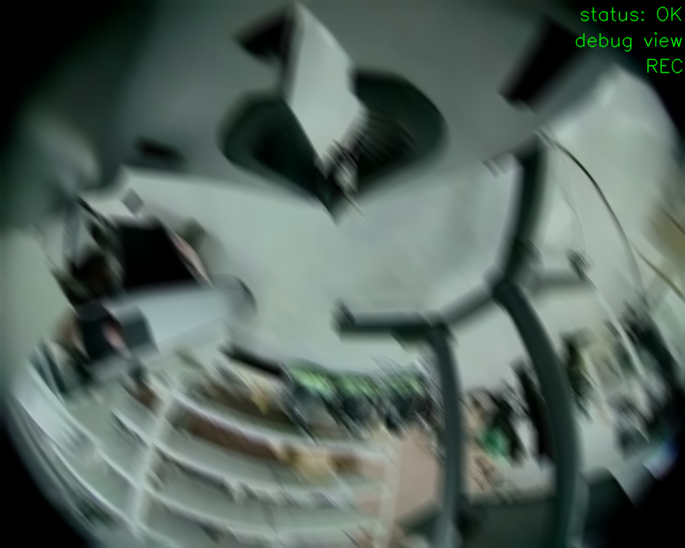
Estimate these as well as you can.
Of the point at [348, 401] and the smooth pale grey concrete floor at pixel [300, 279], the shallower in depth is the smooth pale grey concrete floor at pixel [300, 279].
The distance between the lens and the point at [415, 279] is 413 mm.
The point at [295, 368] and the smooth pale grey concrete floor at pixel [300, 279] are 948 mm apart.
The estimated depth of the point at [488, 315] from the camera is 464 mm.
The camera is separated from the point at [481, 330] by 530 mm.
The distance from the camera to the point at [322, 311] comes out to 582 mm.
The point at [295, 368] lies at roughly 1103 mm from the camera.
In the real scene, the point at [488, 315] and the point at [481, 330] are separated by 112 mm, point to point.
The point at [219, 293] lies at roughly 85 mm from the camera.
